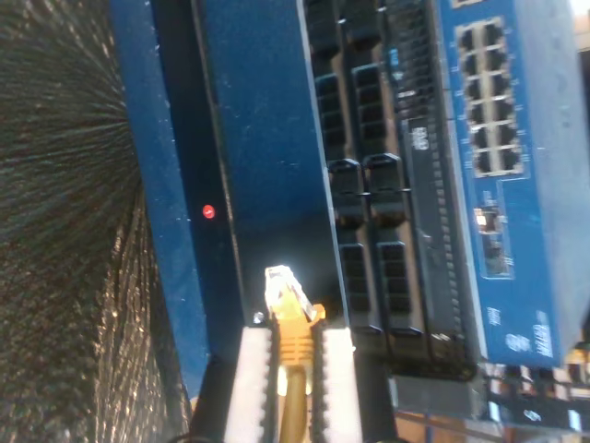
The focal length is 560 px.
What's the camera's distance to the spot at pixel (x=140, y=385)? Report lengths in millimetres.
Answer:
344mm.
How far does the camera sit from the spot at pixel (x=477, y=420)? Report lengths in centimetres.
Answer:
34.1cm.
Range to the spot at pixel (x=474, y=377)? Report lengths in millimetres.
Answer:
338mm.
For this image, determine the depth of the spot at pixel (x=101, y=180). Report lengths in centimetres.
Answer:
34.3cm.
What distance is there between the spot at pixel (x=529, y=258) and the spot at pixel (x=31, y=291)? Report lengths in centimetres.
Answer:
27.5cm.
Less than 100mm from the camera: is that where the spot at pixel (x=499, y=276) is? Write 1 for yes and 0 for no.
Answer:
0
